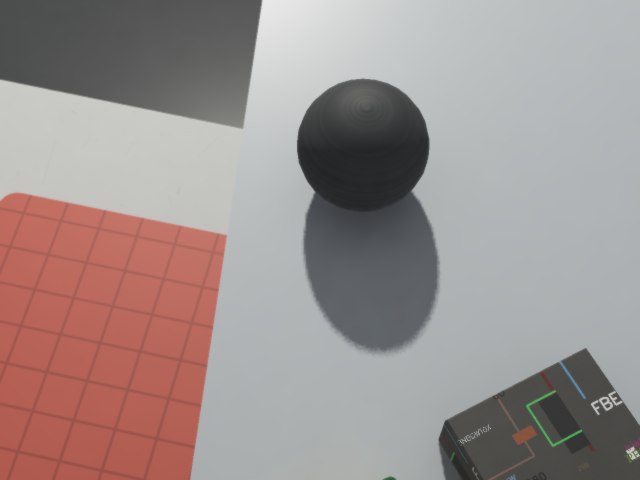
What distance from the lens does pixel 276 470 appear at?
521 mm

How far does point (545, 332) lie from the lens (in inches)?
21.94

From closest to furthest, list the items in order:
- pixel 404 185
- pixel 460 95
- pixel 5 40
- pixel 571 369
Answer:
pixel 571 369
pixel 404 185
pixel 460 95
pixel 5 40

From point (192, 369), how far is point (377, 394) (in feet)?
1.108

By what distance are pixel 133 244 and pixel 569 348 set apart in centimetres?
44.6

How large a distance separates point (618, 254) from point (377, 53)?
17.5cm

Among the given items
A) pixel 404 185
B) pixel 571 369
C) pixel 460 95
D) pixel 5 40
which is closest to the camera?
pixel 571 369

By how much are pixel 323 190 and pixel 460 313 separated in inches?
3.61

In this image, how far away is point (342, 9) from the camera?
0.653 m

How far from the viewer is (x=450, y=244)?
58.0 cm

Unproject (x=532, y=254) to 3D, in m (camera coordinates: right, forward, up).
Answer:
(0.109, 0.578, -0.007)

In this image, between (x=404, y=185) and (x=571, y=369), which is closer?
(x=571, y=369)

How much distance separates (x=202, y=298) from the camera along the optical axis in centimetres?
88.2

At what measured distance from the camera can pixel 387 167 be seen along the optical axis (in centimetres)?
53.9

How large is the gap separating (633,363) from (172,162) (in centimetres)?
49.6

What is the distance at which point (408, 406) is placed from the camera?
1.763ft

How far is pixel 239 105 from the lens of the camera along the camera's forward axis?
1787mm

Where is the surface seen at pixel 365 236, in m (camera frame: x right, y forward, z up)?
(0.023, 0.581, 0.002)

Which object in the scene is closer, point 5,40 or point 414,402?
point 414,402

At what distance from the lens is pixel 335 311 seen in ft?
1.838

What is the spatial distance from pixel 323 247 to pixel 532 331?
11.3 centimetres

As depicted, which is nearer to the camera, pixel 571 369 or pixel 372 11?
pixel 571 369

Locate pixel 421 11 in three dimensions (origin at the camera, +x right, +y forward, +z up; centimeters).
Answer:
(5.9, 65.3, 13.2)
